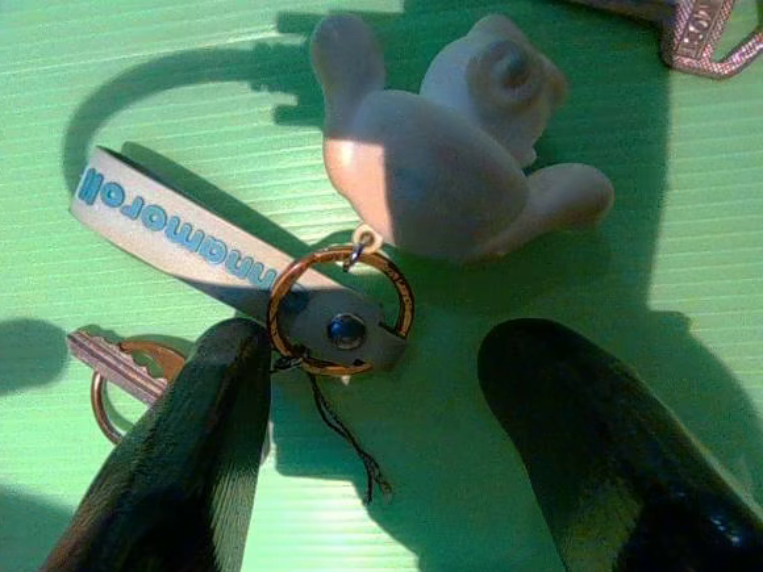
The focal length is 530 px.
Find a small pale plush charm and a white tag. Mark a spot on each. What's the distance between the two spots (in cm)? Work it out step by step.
Small pale plush charm: at (428, 165), depth ~ 8.1 cm
White tag: at (133, 209), depth ~ 9.7 cm
Offset in the image plane ~ 5.2 cm
Depth offset = 9.7 - 8.1 = 1.6 cm
Distance = sqrt(offset in the image plane**2 + depth offset**2) = sqrt(5.2**2 + 1.6**2) = 5.4 cm
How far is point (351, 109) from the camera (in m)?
0.083
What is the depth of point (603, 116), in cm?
9.4
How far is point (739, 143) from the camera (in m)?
0.096
